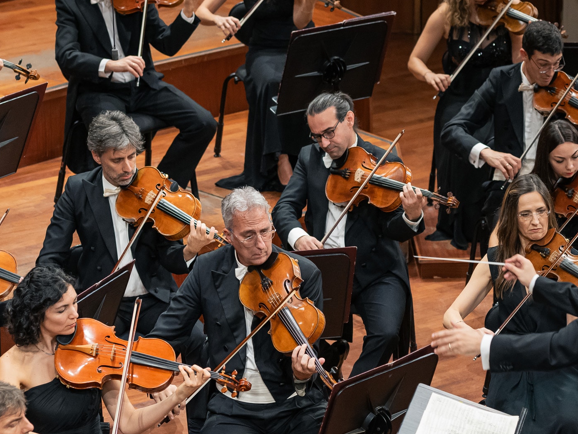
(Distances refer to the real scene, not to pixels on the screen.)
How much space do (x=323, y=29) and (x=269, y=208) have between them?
935 millimetres

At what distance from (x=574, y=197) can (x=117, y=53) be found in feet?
8.42

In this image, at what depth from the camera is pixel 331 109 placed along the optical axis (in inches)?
396

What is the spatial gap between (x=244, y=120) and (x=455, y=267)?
2756 mm

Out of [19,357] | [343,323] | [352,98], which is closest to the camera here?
[19,357]

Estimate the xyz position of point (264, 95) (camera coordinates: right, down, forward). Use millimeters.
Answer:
(-119, -580, 12850)

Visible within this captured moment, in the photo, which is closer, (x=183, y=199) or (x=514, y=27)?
(x=183, y=199)

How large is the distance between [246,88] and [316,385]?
14.3 feet

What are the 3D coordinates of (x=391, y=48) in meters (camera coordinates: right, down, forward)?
(0.74, -1.22, 19.47)

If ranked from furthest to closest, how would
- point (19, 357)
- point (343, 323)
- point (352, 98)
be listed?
point (352, 98) → point (343, 323) → point (19, 357)

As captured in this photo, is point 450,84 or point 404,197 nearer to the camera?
point 404,197

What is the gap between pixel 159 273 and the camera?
10.4 metres

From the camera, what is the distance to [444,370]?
1136 cm

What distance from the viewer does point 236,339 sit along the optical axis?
8.73 metres

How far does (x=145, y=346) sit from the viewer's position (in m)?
8.22

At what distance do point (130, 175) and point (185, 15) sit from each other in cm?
231

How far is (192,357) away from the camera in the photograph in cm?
959

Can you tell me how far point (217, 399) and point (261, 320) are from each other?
0.42 meters

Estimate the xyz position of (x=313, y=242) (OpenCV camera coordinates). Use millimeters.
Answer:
(89, 93, 9776)

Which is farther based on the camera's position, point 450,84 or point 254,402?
point 450,84

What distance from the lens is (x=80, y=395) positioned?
788 centimetres

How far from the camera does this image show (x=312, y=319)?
8.57 m

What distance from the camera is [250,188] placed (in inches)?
345
